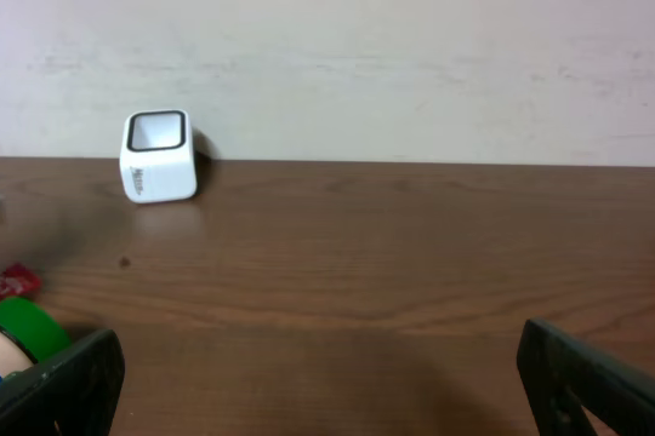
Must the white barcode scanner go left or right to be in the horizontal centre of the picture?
Right.

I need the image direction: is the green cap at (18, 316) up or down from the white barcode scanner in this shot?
Down.

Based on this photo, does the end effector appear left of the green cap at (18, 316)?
No.

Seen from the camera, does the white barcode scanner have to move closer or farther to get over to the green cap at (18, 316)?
Closer.

